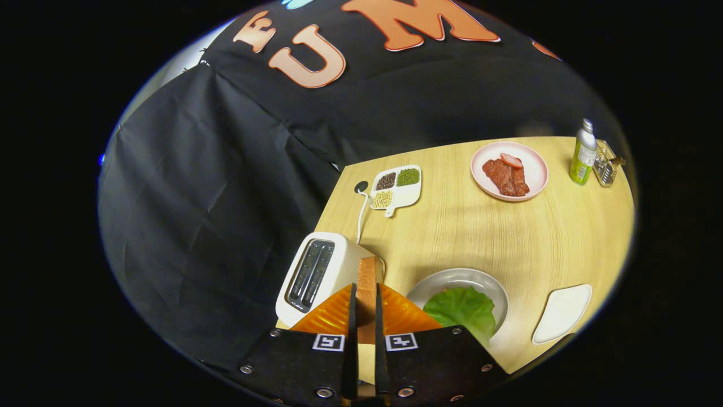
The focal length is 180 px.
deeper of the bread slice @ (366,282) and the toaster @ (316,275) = the toaster
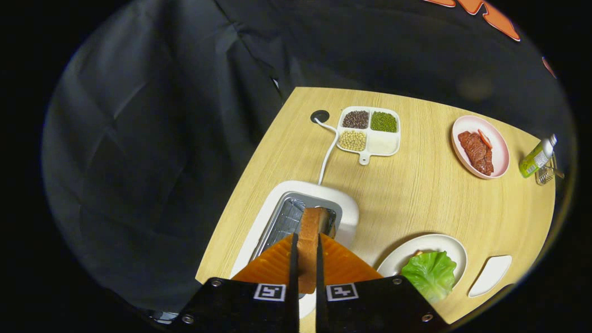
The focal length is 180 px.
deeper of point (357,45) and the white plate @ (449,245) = point (357,45)
